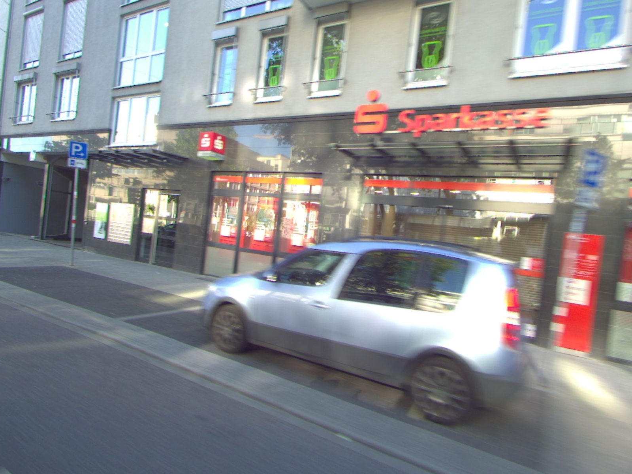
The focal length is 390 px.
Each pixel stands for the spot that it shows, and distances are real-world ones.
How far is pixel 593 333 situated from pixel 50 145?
744 inches

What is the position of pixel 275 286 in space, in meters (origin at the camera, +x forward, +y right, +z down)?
(4.53, -0.46, 0.56)

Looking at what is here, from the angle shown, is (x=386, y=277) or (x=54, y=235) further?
(x=54, y=235)

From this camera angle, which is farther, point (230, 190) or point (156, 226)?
point (156, 226)

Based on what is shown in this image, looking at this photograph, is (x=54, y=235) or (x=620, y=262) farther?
(x=54, y=235)

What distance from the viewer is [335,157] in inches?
363

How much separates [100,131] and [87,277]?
7.19m

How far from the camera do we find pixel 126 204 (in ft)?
43.9

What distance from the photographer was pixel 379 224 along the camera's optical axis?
14.2 meters

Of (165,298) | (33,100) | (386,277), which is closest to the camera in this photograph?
(386,277)

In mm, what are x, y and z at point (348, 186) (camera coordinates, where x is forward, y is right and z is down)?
(8993, 750, -1109)

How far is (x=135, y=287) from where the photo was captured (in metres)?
8.62

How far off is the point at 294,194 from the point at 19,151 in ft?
45.5

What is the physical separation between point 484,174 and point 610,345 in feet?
11.6

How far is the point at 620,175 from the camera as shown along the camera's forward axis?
21.1 ft

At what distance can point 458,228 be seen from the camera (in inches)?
548

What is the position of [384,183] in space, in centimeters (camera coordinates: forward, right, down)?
(868, 154, -115)

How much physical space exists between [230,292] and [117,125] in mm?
12170

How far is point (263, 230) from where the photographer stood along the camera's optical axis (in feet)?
35.0

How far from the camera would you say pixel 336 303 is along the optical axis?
4.08 m

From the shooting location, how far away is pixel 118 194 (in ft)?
44.5

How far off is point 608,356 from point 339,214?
5.67 meters

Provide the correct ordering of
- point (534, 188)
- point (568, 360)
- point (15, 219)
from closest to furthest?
1. point (568, 360)
2. point (534, 188)
3. point (15, 219)
